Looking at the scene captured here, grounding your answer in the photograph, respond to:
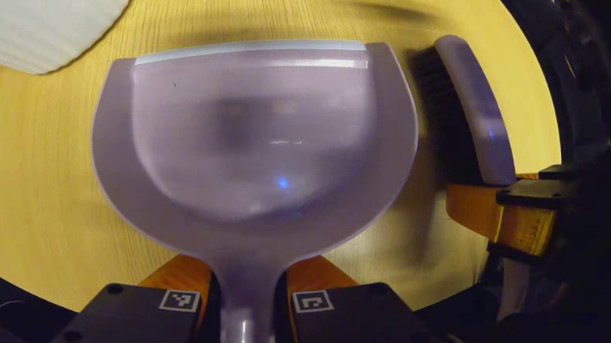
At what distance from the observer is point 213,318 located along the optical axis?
2.83 inches

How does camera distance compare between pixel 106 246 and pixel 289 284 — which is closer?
pixel 289 284

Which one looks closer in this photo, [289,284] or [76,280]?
[289,284]

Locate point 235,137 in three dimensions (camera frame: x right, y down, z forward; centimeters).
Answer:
(-3.6, -2.0, 12.6)

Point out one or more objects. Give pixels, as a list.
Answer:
- yellow wood-grain desktop [20,176]

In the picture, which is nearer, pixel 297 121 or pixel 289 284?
pixel 289 284

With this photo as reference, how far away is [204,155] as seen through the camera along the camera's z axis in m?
0.125

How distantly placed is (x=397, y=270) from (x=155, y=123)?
0.202 metres

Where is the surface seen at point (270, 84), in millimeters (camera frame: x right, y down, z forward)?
(-17, -52, 123)

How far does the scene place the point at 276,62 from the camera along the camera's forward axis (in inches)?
4.71

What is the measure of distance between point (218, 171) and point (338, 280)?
3.39 inches

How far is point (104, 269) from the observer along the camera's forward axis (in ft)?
0.440

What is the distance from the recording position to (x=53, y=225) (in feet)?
0.405

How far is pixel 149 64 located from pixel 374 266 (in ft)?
0.692

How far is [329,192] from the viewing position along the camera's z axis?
13.9 cm

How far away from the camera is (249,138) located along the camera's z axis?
0.127m

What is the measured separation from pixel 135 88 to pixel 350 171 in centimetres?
13.4

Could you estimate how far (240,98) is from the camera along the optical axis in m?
0.122
